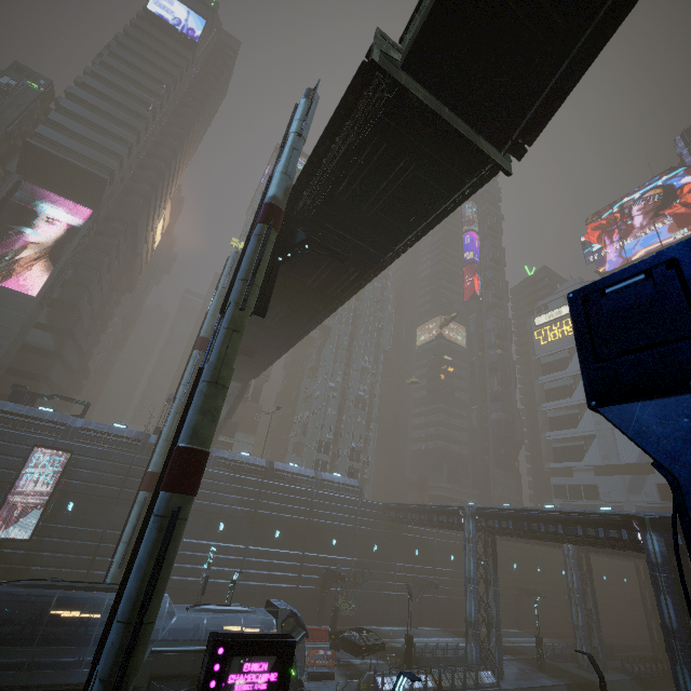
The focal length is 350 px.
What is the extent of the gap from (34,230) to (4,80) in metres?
21.1

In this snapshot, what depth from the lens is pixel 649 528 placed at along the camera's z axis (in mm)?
20828

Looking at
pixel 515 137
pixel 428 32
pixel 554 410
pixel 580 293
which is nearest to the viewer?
pixel 580 293

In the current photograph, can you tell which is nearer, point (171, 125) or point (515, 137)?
point (515, 137)

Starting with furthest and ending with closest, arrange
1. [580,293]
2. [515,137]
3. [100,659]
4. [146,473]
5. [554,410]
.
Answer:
[554,410], [146,473], [515,137], [100,659], [580,293]

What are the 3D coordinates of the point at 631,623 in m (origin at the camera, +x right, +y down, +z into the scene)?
(48.35, 47.07, 58.50)

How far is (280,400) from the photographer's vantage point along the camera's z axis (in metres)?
74.4

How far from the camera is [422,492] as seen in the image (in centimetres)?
6688

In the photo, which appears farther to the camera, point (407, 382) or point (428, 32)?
point (407, 382)

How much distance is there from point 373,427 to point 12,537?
159 ft

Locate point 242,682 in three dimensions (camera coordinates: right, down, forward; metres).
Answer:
(-2.59, 8.48, 8.68)

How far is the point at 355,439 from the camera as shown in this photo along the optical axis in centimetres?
5916

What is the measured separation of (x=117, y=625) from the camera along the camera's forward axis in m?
7.17

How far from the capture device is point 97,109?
49.0m

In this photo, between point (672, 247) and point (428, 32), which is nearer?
point (672, 247)

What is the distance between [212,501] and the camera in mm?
32781

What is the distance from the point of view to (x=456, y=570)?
44062 millimetres

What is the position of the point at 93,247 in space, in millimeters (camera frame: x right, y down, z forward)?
(-35207, -13646, 48250)

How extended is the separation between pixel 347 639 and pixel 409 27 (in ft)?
111

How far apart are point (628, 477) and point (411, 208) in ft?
214

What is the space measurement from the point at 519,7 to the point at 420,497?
71.1 meters

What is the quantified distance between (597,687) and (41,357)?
65.5m

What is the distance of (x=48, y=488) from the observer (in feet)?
89.6
